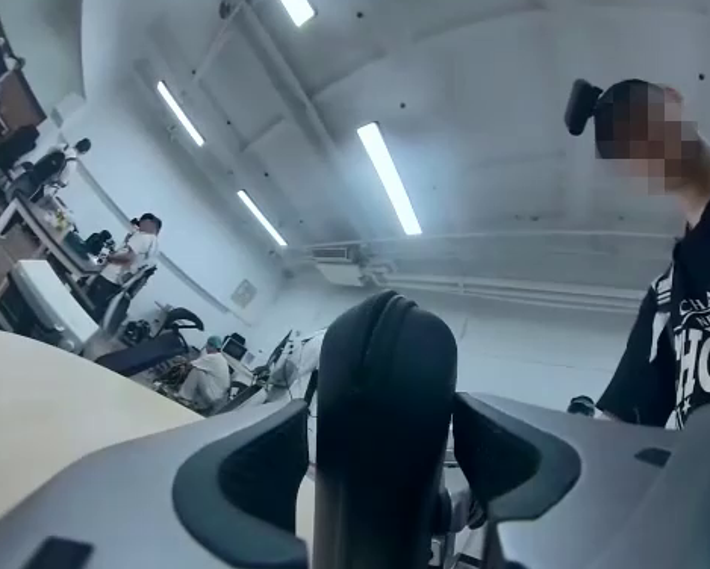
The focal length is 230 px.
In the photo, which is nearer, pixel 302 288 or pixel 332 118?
pixel 332 118

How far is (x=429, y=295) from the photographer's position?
11.044 feet

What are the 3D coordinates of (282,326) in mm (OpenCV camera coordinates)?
(-1494, 849, 4565)

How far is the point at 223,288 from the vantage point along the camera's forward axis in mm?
4407

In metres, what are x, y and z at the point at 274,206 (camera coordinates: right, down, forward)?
(-1.504, -1.448, 4.056)

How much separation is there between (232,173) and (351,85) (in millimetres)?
2802

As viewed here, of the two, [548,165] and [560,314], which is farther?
[560,314]

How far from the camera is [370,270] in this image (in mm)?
3523

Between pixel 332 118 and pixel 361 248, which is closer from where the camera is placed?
pixel 332 118

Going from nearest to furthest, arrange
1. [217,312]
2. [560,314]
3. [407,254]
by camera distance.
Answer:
[560,314]
[407,254]
[217,312]

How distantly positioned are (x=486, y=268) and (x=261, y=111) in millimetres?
3976

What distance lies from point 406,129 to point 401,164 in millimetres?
455

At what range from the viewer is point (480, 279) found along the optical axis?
2.447 meters

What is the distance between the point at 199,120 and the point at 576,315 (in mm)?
6251

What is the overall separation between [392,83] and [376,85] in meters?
0.191

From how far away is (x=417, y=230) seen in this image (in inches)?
92.08

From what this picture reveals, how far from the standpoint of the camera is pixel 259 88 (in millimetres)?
2403

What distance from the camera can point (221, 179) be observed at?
3864mm

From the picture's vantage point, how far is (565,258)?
2.309 metres

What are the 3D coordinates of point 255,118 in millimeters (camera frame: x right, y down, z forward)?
(-1509, -2434, 2827)

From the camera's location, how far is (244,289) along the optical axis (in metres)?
4.785

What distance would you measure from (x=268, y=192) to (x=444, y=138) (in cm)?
304.0

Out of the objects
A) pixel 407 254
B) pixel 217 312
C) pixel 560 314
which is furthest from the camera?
pixel 217 312
